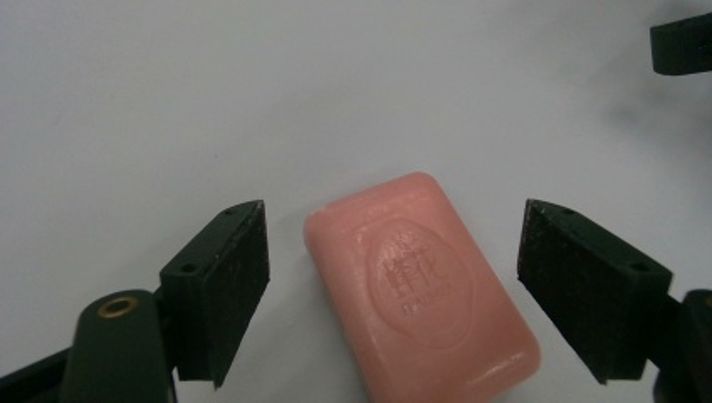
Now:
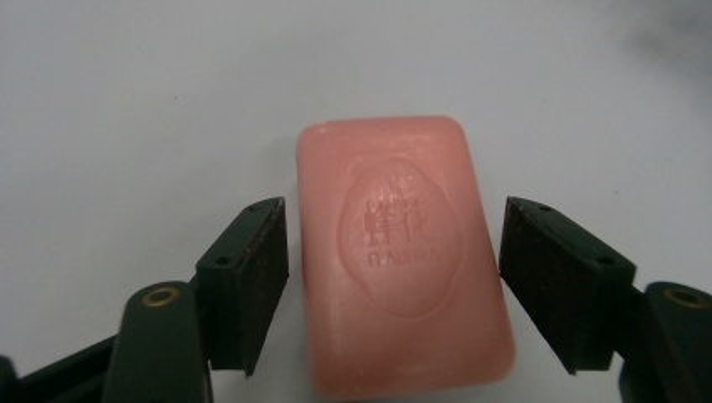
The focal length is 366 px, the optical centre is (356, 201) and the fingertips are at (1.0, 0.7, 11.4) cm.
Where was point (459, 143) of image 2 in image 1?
[436, 191]
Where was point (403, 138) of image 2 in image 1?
[393, 201]
